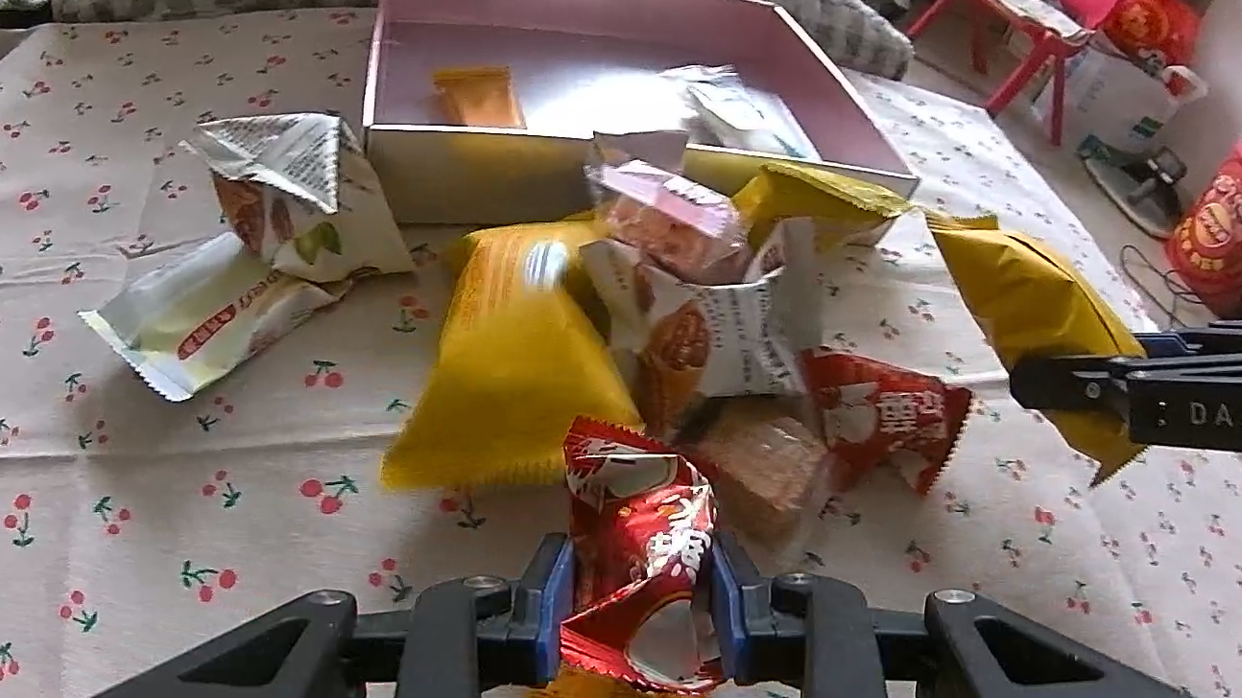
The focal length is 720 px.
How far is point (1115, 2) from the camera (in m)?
1.162
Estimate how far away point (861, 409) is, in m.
0.237
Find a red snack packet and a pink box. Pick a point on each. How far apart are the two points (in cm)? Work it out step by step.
Red snack packet: at (893, 413), depth ≈ 23.5 cm
Pink box: at (584, 41), depth ≈ 40.5 cm
Offset across the image ≈ 25.3 cm
Depth offset = 40.5 − 23.5 = 17.0 cm
Straight-line distance = √(offset across the image² + depth offset²) = √(25.3² + 17.0²) = 30.5 cm
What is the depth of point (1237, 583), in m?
0.270
